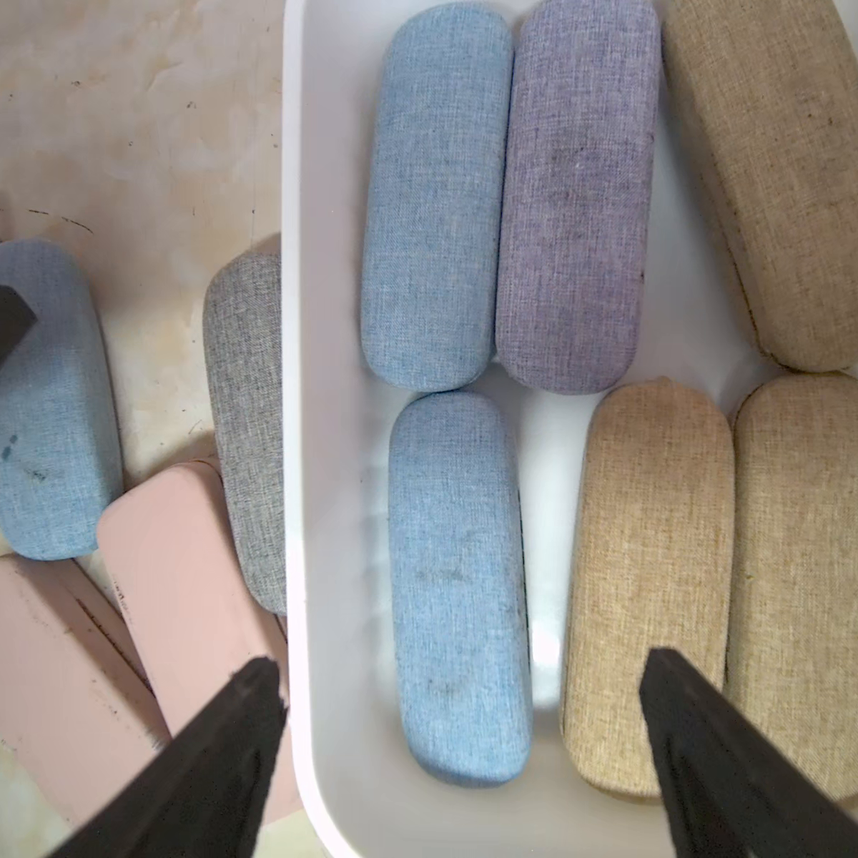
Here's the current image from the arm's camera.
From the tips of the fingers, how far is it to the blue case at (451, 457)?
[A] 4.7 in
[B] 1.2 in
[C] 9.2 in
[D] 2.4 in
A
